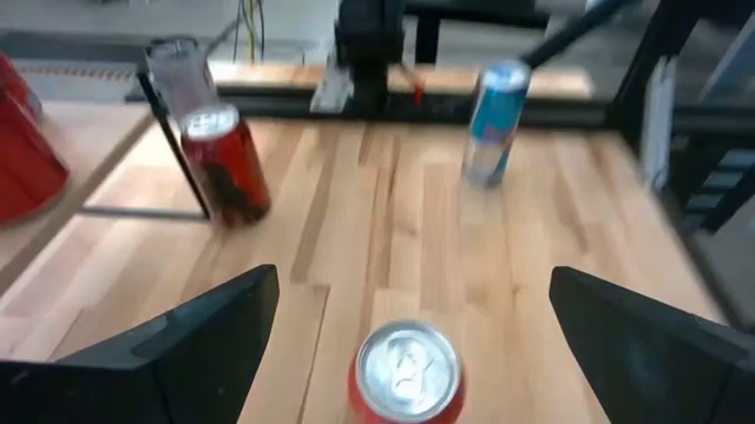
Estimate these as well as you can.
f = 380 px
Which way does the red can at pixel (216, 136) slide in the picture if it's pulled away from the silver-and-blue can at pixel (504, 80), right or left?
left

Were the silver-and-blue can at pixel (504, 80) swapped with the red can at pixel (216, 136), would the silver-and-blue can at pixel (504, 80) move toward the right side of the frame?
no

